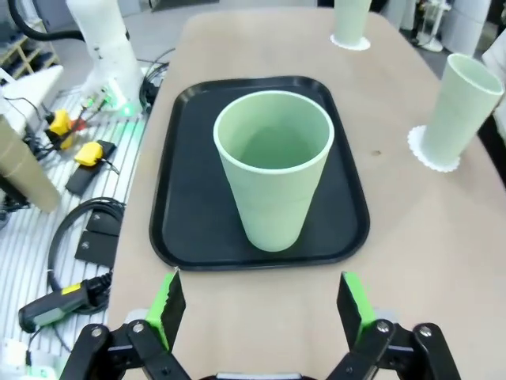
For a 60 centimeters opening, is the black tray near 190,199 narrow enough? yes
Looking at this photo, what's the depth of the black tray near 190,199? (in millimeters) It's about 363 millimeters away.
